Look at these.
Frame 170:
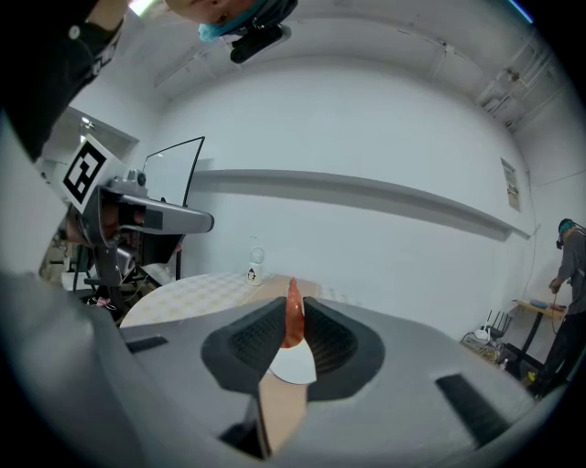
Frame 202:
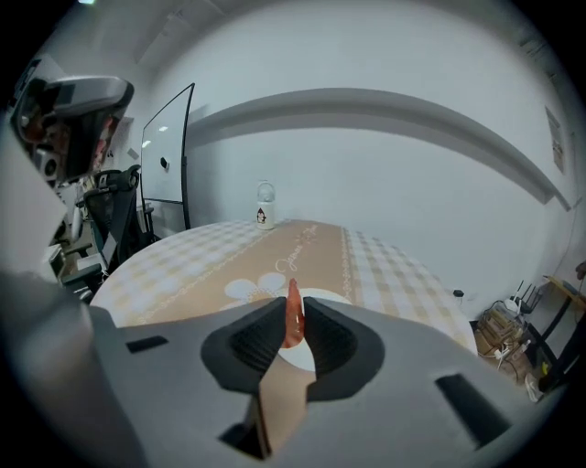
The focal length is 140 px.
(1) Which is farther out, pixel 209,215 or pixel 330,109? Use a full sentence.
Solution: Ranking pixel 209,215 and pixel 330,109 by depth, the farther comes out as pixel 209,215.
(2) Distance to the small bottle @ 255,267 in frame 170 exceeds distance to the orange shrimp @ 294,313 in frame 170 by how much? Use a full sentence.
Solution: The extra depth of the small bottle @ 255,267 in frame 170 over the orange shrimp @ 294,313 in frame 170 is 62.5 cm.
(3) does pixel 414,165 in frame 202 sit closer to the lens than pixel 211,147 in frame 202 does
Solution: yes
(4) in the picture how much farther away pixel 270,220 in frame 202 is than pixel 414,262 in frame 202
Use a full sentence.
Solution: Pixel 270,220 in frame 202 is more remote from the camera than pixel 414,262 in frame 202 by 24.4 cm.
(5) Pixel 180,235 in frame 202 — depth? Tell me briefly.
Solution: The depth of pixel 180,235 in frame 202 is 49.7 cm.
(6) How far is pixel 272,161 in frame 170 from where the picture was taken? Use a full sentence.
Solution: From the lens, pixel 272,161 in frame 170 is about 91.1 cm away.
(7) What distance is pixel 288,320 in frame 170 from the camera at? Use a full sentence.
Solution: The distance between the lens and pixel 288,320 in frame 170 is 10.1 cm.
